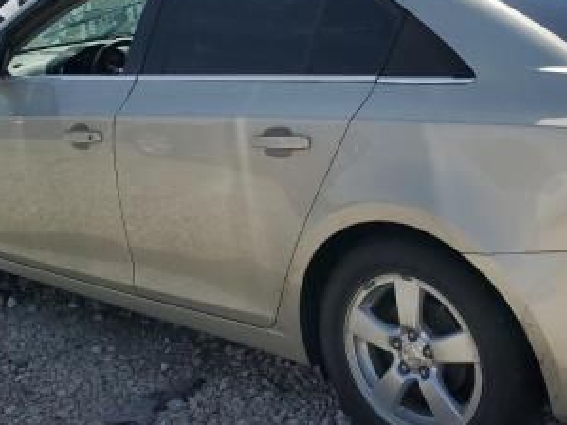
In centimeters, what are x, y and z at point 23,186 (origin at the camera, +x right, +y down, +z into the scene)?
(-99, -10, 400)

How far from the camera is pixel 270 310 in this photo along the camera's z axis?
321 cm

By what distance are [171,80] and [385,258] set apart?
3.43 ft

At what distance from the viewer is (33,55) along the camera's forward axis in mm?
4184

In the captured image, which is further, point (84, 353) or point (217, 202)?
point (84, 353)

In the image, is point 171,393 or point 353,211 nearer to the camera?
point 353,211

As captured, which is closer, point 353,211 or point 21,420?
point 353,211

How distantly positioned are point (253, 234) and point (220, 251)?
0.18 meters

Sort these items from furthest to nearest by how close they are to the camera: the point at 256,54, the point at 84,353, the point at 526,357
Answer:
the point at 84,353
the point at 256,54
the point at 526,357

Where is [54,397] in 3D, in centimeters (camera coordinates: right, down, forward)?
(-81, 65, 372)

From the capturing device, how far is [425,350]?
284 cm

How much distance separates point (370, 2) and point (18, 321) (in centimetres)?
227

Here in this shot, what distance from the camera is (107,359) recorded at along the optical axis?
156 inches

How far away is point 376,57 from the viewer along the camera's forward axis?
2887mm

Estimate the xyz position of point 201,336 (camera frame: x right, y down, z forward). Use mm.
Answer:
(-316, 486, 4058)

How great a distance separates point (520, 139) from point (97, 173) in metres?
1.67

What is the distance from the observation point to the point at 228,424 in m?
3.39

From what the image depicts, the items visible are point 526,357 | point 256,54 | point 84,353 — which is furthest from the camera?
point 84,353

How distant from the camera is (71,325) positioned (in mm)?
4319

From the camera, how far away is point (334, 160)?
288cm

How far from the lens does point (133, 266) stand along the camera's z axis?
3643 millimetres

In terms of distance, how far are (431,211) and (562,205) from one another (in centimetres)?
36

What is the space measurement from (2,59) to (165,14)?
93 cm
